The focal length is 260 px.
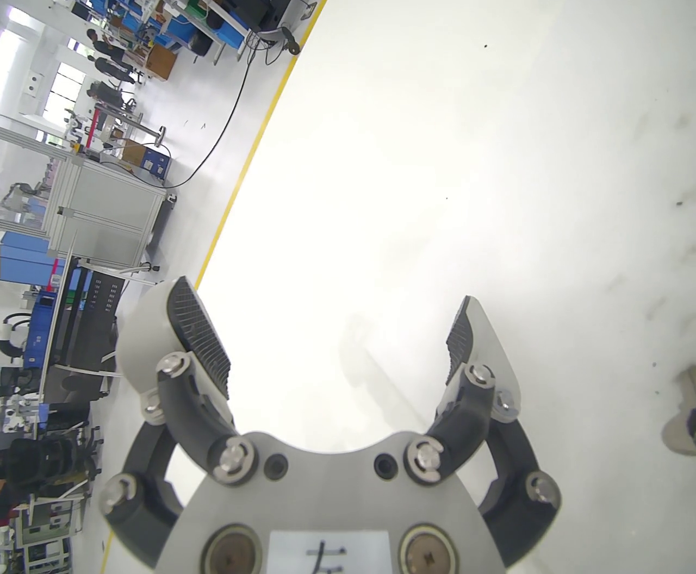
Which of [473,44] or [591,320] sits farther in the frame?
[473,44]

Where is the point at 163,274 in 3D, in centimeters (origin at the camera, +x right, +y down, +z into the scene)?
(-176.0, -12.0, 257.1)

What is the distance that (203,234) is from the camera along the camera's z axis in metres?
2.136

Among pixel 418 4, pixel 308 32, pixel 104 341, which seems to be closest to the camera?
pixel 418 4

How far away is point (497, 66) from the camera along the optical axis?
0.168 metres

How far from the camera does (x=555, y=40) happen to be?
0.481 ft

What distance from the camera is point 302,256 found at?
0.810ft

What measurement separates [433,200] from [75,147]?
133.69 inches

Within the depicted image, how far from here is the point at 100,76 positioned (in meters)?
5.211

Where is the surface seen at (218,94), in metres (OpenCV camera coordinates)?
(-1.222, -1.962, 2.552)

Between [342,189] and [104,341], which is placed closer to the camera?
[342,189]

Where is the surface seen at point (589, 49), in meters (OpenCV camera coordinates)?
(0.152, -0.144, 0.135)

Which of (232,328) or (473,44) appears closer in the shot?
(473,44)

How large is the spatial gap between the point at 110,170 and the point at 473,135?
3.209m

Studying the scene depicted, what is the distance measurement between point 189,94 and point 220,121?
1.596 metres

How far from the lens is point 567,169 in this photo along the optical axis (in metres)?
0.137

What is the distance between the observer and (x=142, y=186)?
2506 mm

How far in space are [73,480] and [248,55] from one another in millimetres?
5341

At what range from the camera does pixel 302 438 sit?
0.210m

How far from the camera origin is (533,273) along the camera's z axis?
0.139 metres

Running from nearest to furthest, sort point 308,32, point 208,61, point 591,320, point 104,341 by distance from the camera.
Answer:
point 591,320, point 308,32, point 104,341, point 208,61

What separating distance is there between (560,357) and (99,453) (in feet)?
16.380

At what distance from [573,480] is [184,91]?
4.962 metres
